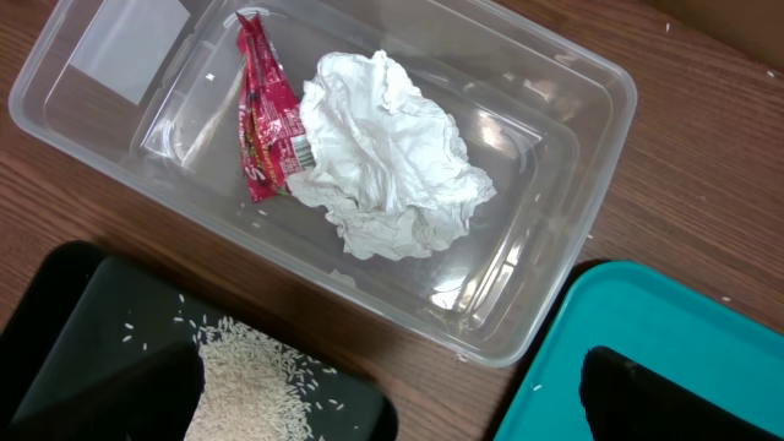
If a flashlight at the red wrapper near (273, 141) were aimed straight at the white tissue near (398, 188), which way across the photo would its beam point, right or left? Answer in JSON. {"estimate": "right"}
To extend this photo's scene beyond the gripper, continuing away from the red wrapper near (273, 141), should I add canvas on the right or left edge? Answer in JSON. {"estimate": "right"}
